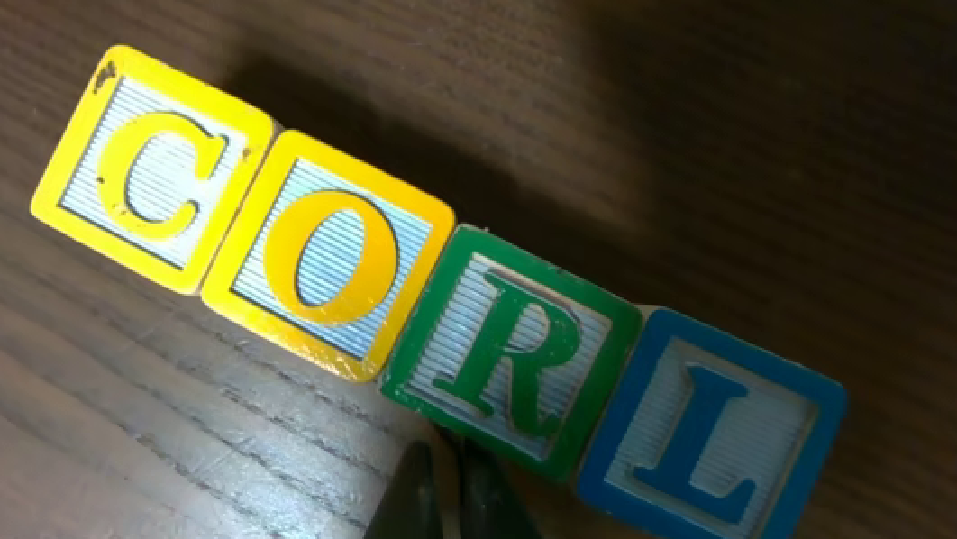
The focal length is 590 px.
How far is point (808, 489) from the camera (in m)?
0.079
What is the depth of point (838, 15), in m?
0.110
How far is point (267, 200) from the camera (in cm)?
8.6
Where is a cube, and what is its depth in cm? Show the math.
Pixel: (721, 417)
Edge pixels: (611, 400), (812, 485)
Apparent span = sqrt((812 - 611)**2 + (485 - 400)**2) = 218 px
Real span ~ 3.0 cm
Depth = focal length * real span / apparent span = 590 * 3.0 / 218 = 8.1 cm
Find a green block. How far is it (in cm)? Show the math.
Pixel: (518, 338)
Edge pixels: (416, 305), (606, 398)
Apparent span = sqrt((606 - 416)**2 + (398 - 305)**2) = 212 px
Real span ~ 3.0 cm
Depth = focal length * real span / apparent span = 590 * 3.0 / 212 = 8.3 cm
